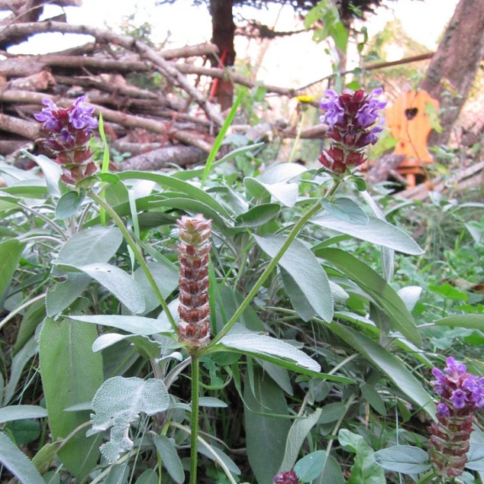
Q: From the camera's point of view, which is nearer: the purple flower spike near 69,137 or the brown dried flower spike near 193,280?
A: brown dried flower spike
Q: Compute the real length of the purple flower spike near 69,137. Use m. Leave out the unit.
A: 0.037
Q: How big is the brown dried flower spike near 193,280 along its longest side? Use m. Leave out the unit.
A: 0.048
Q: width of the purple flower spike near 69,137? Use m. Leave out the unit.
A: 0.023
